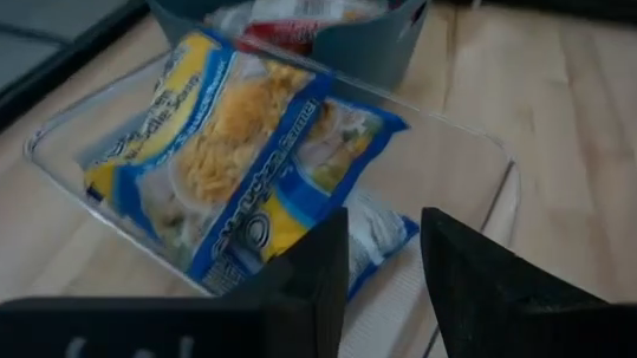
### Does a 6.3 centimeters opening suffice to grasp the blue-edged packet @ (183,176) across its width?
no

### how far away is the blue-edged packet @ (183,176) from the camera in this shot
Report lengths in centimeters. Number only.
20.2

